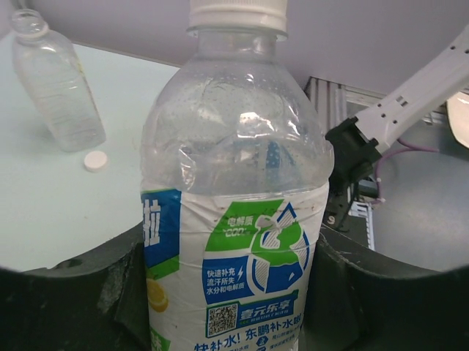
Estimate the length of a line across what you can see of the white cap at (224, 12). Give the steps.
Actual size: about 3.0 cm
Opposite edges: (191, 11), (286, 16)
Size in pixels = sqrt((286 - 191)^2 + (16 - 11)^2) = 95 px
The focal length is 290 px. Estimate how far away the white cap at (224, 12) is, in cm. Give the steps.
Distance = focal length * actual size / size in pixels = 290 * 3.0 / 95 = 9.2 cm
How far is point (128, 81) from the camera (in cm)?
64.0
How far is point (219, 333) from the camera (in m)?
0.092
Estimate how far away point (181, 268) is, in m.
0.085
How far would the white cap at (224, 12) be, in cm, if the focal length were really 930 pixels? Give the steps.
Distance = focal length * actual size / size in pixels = 930 * 3.0 / 95 = 29.4 cm
